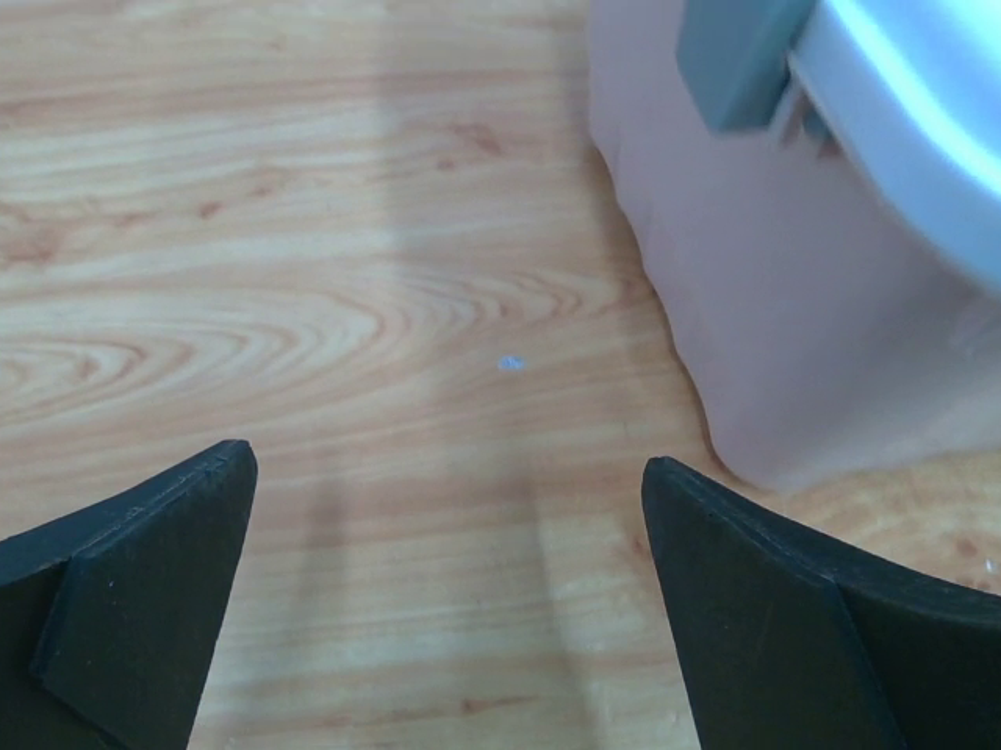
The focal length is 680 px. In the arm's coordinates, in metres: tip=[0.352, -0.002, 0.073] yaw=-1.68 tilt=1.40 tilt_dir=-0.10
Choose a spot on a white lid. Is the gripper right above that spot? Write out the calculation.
White lid: pixel (953, 85)
Spot straight below the gripper: (460, 547)
Offset right in the image ≈ 0.064 m
Offset up in the image ≈ 0.012 m
Image right, in the arm's axes = (cos(yaw), sin(yaw)) = (cos(-1.68), sin(-1.68)) = (-0.109, -0.994)
Image up, in the arm's axes = (-sin(yaw), cos(yaw)) = (0.994, -0.109)
Move = offset right × image right + offset up × image up = 0.064 × (-0.109, -0.994) + 0.012 × (0.994, -0.109) = (0.005, -0.065) m
Goal = tip + move = (0.352, -0.002) + (0.005, -0.065) = (0.357, -0.067) m
Length of the move = √(0.005² + (-0.065)²) = 0.065 m
Lined up (within 0.02 m)? 0.065 ≥ 0.02, so no
